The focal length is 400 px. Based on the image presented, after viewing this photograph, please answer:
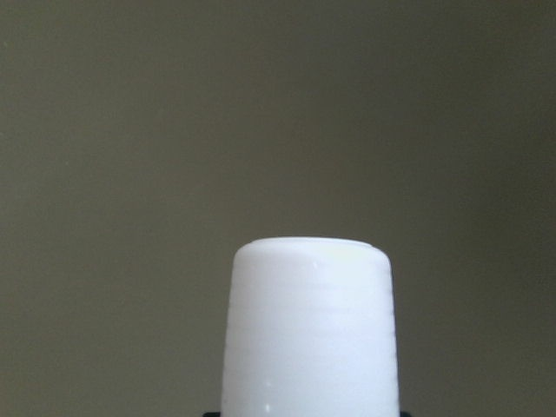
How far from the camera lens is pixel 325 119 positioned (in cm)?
27.1

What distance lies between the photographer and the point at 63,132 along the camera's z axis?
29.6cm

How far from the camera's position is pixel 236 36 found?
0.882ft

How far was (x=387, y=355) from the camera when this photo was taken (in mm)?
105

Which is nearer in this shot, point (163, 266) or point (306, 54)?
point (306, 54)

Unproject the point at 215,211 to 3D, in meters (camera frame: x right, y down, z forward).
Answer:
(-0.045, 0.000, 0.291)

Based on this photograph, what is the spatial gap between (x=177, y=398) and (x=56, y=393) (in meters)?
0.105

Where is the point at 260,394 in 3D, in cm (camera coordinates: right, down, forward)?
(-0.4, 4.4, 9.6)

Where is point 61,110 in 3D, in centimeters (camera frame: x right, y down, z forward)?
(-15.8, -7.3, 29.3)

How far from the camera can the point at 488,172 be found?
0.861 feet

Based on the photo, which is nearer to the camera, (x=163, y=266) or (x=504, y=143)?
(x=504, y=143)

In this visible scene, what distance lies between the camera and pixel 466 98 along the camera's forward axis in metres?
0.258

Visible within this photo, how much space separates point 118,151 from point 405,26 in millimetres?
213

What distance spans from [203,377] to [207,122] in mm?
194

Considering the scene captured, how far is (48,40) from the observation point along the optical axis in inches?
11.20

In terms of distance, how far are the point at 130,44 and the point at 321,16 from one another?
13.1 cm

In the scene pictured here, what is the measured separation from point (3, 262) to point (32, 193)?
65 millimetres

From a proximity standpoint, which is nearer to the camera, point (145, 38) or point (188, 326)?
point (145, 38)

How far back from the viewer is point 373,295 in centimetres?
10.8

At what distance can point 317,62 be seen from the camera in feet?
0.871

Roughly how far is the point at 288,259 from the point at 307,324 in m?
0.017
